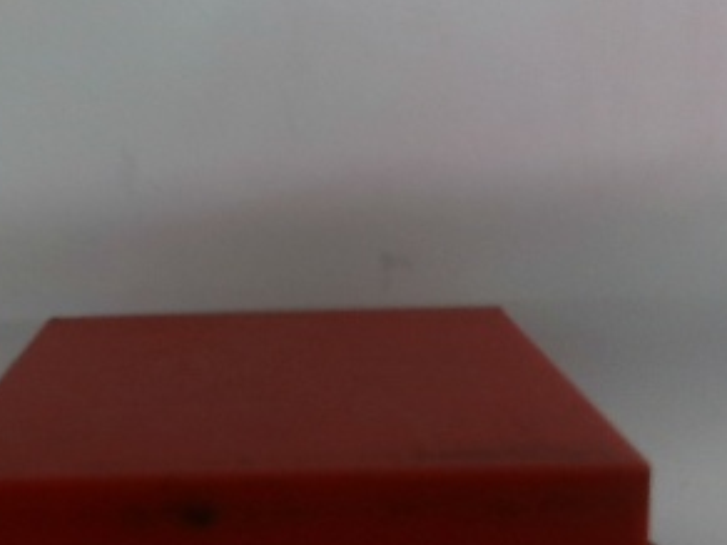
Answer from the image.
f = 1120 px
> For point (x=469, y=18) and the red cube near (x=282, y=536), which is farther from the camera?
I think point (x=469, y=18).
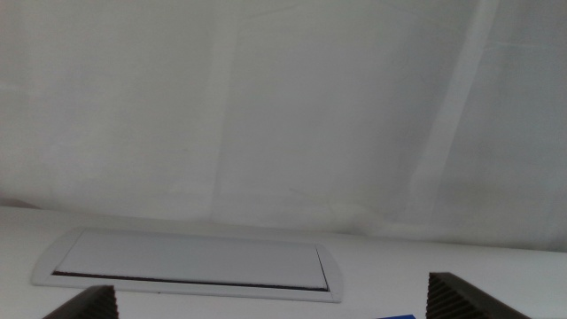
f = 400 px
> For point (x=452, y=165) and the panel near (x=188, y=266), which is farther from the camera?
I think point (x=452, y=165).
